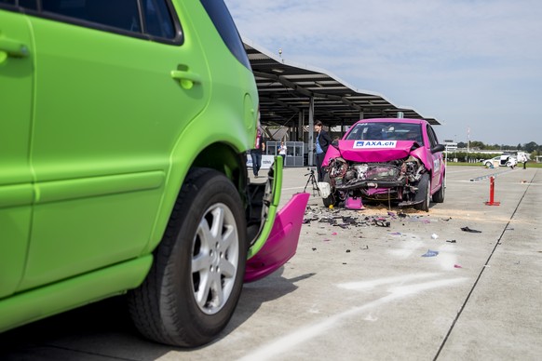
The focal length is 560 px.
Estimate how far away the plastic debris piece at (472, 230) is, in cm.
752.7
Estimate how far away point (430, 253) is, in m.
5.836
